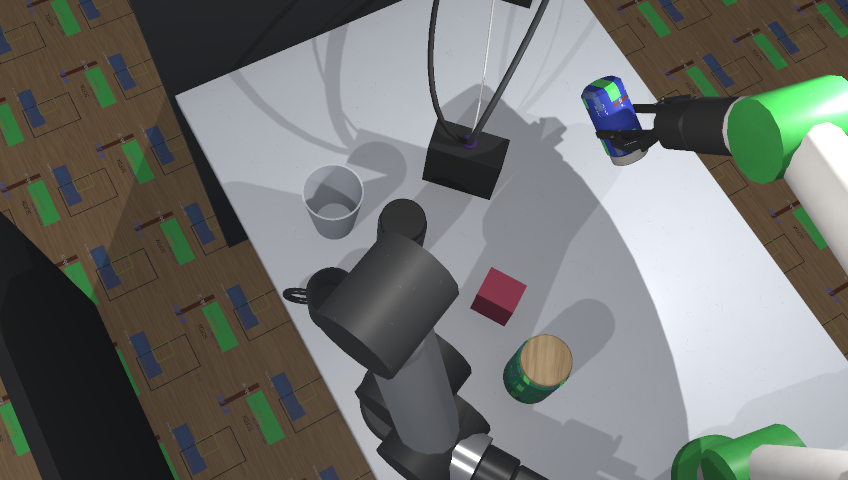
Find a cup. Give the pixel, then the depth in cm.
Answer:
(333, 199), 131.9 cm

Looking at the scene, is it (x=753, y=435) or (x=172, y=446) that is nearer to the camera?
(x=753, y=435)

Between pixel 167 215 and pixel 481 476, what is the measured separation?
4.194ft

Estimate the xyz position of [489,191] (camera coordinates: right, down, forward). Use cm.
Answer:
(10.6, -7.8, 132.7)

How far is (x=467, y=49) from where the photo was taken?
1.460 m

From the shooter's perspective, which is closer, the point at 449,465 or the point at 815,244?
the point at 449,465

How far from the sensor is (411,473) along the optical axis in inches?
42.07

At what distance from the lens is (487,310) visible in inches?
49.50

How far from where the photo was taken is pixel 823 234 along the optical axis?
0.840 m

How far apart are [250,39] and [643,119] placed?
0.684 m

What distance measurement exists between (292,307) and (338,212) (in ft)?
0.563

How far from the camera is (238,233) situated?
200.2 centimetres

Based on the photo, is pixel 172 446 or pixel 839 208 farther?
pixel 172 446

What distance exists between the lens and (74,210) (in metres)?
2.052

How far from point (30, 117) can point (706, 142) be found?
178.2cm

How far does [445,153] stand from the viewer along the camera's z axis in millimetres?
1254

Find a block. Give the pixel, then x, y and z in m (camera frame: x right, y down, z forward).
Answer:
[498,296], at (0.110, 0.084, 1.219)

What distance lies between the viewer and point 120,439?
4.860 feet

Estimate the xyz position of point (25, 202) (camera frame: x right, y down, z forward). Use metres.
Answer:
(-0.991, -0.093, 2.049)
